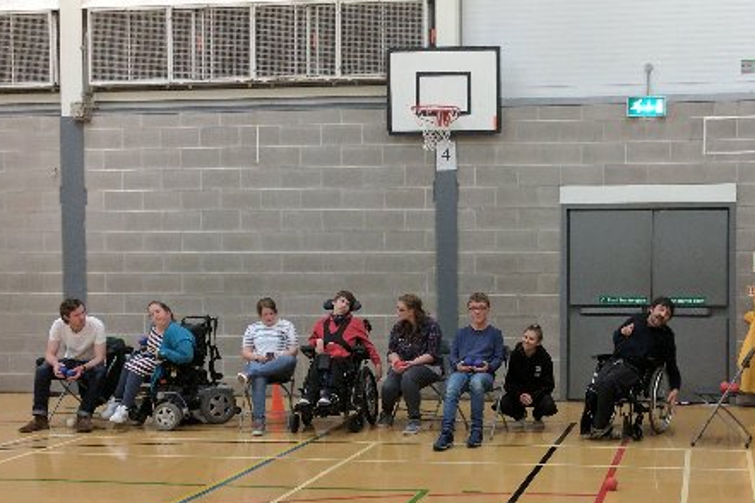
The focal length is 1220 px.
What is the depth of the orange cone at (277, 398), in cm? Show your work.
Edges: (277, 384), (275, 417)
Physical size ≈ 30.5 cm
Size in the image = √((277 - 275)² + (417 - 384)²) = 33 px
Depth = focal length × physical size / size in the image = 1220 × 30.5 / 33 = 1127.6 cm
